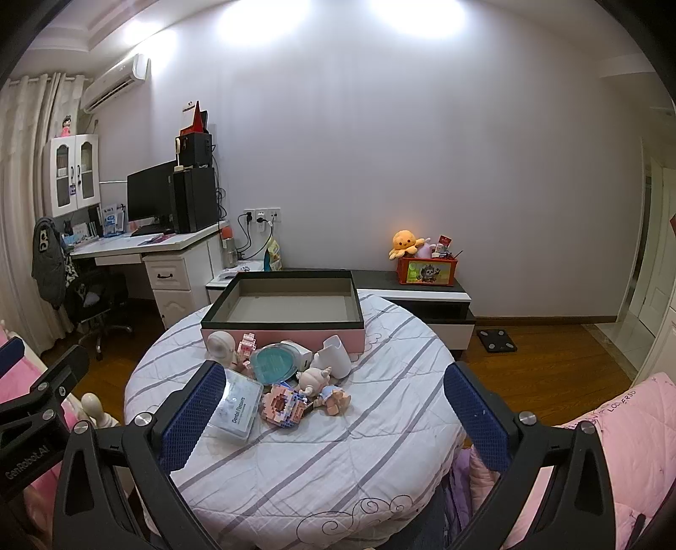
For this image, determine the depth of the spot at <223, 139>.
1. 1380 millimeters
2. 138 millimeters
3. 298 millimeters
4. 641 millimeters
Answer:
1. 1380 millimeters
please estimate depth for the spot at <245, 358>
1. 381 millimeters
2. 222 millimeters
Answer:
1. 381 millimeters
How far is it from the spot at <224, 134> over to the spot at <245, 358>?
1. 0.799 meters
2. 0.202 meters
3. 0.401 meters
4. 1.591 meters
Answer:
4. 1.591 meters
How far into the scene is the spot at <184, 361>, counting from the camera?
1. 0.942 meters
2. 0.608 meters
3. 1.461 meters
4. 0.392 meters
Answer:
4. 0.392 meters
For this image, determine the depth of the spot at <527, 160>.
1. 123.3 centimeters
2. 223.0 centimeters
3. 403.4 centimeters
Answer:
1. 123.3 centimeters
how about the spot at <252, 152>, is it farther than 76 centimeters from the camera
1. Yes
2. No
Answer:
1. Yes
